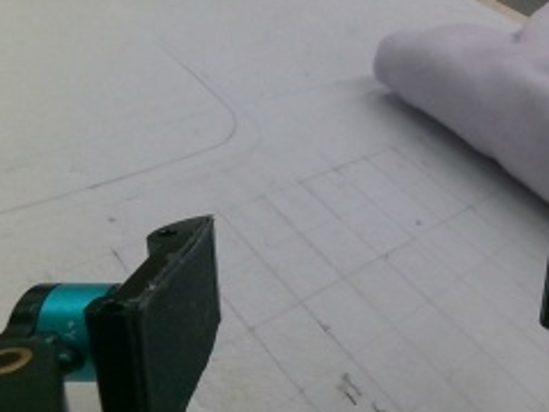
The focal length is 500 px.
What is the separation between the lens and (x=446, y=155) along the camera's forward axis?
240 mm

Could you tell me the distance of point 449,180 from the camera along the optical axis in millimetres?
224

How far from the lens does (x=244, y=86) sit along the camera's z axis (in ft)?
0.840

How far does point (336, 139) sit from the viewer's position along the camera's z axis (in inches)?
9.16

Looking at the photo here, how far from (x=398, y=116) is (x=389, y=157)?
4.4 cm

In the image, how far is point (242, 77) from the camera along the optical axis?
263 millimetres

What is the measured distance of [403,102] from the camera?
274 mm

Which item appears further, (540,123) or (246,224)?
(540,123)

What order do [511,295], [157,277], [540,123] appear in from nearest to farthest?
[157,277] < [511,295] < [540,123]

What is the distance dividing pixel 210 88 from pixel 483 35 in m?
0.140

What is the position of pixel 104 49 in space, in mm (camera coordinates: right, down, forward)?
(-83, -77, 259)

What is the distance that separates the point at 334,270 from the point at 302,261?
0.45 inches

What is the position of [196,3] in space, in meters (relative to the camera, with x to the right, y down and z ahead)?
(-0.048, -0.127, 0.324)

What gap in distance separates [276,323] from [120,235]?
0.193ft

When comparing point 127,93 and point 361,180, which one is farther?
point 127,93

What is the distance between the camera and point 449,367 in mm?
146

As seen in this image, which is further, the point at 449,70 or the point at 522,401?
the point at 449,70

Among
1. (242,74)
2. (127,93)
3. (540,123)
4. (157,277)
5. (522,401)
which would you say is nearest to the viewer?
(157,277)

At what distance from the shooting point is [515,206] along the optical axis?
8.60 inches

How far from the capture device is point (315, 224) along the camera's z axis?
18.6 cm

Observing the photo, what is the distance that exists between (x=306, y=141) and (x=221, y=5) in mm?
151

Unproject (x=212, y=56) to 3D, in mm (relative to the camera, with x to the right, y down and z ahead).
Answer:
(-32, -80, 274)
